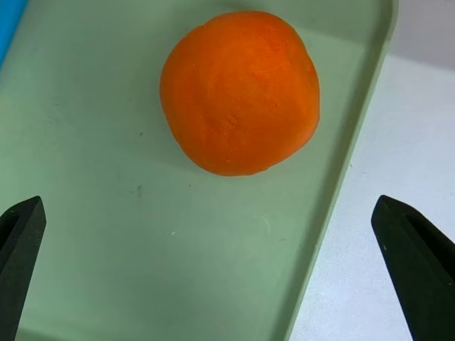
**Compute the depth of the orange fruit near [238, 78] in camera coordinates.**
Looks like 17.9 cm.

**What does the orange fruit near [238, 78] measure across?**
roughly 6.8 cm

